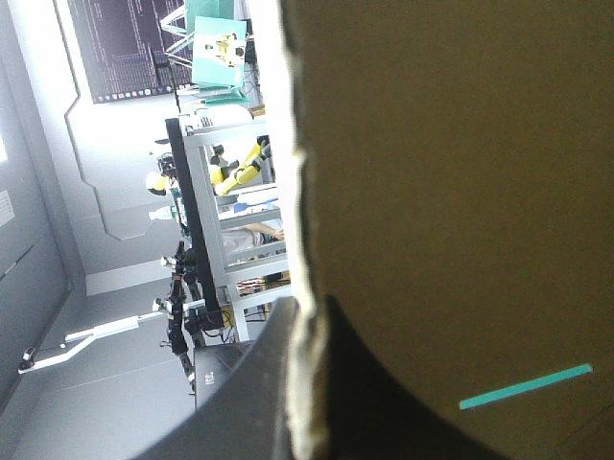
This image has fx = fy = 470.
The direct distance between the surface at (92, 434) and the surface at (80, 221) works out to 2.61 meters.
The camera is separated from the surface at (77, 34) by 5.31 meters.
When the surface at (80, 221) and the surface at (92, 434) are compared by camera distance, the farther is the surface at (80, 221).
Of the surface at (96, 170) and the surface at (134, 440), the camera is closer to the surface at (134, 440).
